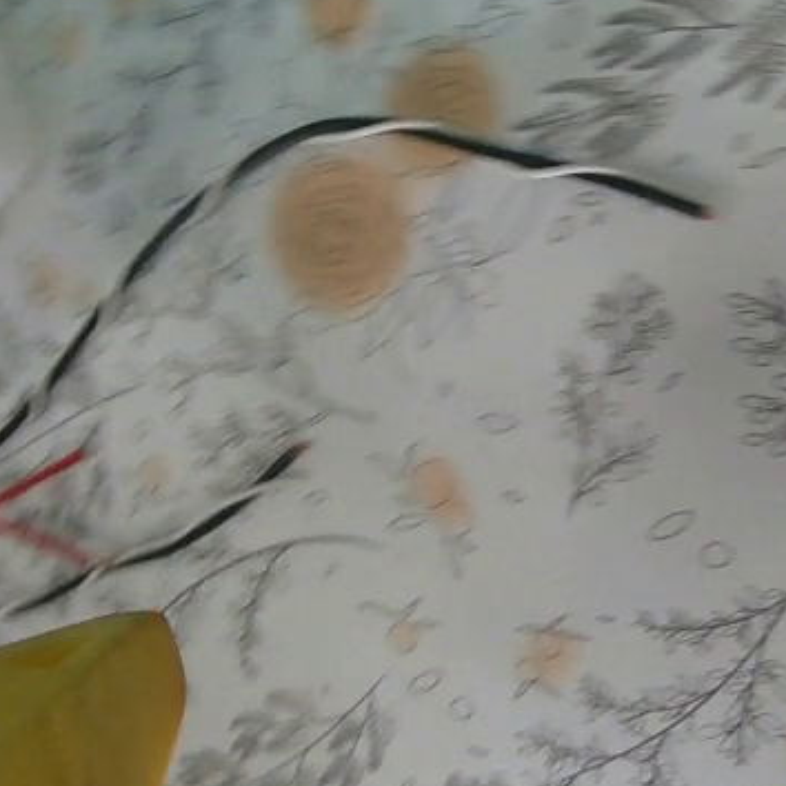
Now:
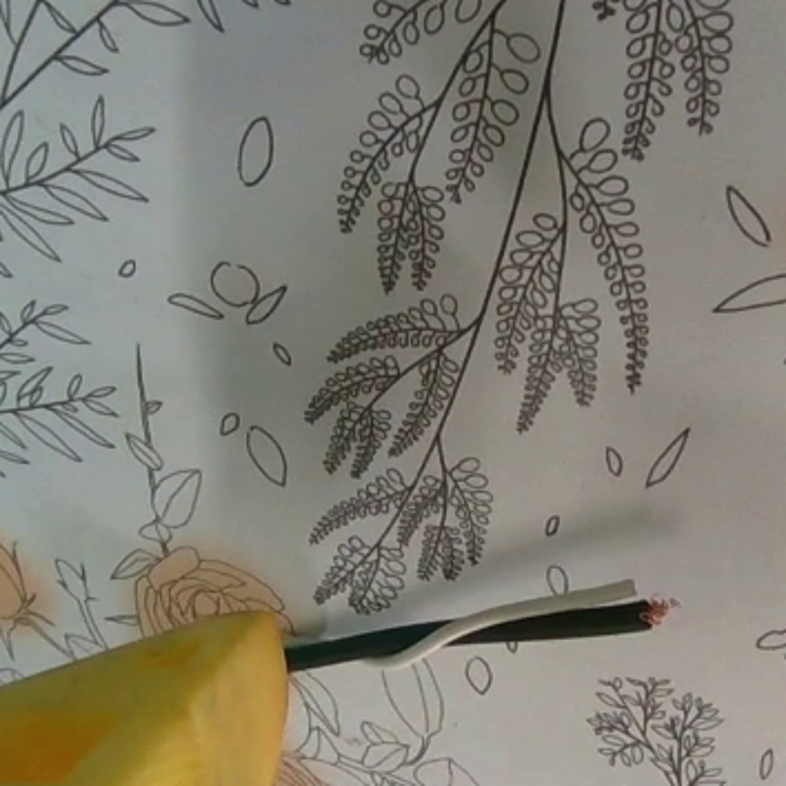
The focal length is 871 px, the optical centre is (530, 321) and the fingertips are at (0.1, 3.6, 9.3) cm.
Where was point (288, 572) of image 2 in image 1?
[514, 101]
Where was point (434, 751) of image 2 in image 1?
[491, 264]
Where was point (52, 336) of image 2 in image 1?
out of view
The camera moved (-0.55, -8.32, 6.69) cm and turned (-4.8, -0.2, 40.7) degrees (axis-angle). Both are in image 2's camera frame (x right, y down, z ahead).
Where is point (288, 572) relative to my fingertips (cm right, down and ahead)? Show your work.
Same point in image 1: (514, 101)
Lens distortion: small
Without the rotation = (514, 101) rotated by (4.8, 0.2, -40.7) degrees = (349, 92)
Parallax in y = 92 − 572 = -480 px
Pixels from centre = 92 − 321 = -229 px
Depth = (focal length × move down − pixels from centre × move ahead) / parallax = (871 × (-8.32) − (-229) × 6.69) / (-480) = (-7246.72 − (-1532.01)) / (-480) = -5714.71 / (-480) = 11.9 cm
Right of the camera = (x − centre x) × depth / focal length = (288 − 530) × 11.9 / 871 = -3.3 cm
Down from the camera = (y − centre y) × depth / focal length = (572 − 321) × 11.9 / 871 = 3.4 cm
From the fingertips = (right, down, depth) − fingertips = (-3.3, 3.4, 11.9) − (0.1, 3.6, 9.3) = (-3.4, -0.2, 2.6) cm
If I closed now, would that point be between the fingertips? no
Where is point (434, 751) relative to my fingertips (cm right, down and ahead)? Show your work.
Same point in image 1: (491, 264)
Lens distortion: small
Without the rotation = (491, 264) rotated by (4.8, 0.2, -40.7) degrees = (441, 235)
Parallax in y = 235 − 751 = -516 px
Pixels from centre = 235 − 321 = -86 px
Depth = (focal length × move down − pixels from centre × move ahead) / parallax = (871 × (-8.32) − (-86) × 6.69) / (-516) = (-7246.72 − (-575.34)) / (-516) = -6671.38 / (-516) = 12.9 cm
Right of the camera = (x − centre x) × depth / focal length = (434 − 530) × 12.9 / 871 = -1.4 cm
Down from the camera = (y − centre y) × depth / focal length = (751 − 321) × 12.9 / 871 = 6.4 cm
From the fingertips = (right, down, depth) − fingertips = (-1.4, 6.4, 12.9) − (0.1, 3.6, 9.3) = (-1.5, 2.8, 3.6) cm
If I closed now, would that point be between the fingertips? no
